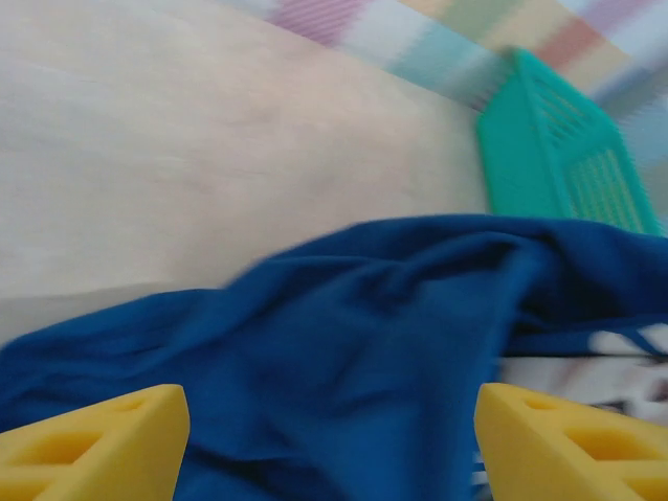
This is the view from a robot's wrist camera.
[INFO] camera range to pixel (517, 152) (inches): 19.8
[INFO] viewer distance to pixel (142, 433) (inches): 2.9
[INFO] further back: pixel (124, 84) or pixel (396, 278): pixel (124, 84)
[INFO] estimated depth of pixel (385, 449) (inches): 6.4
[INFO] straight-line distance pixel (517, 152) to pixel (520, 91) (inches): 3.1
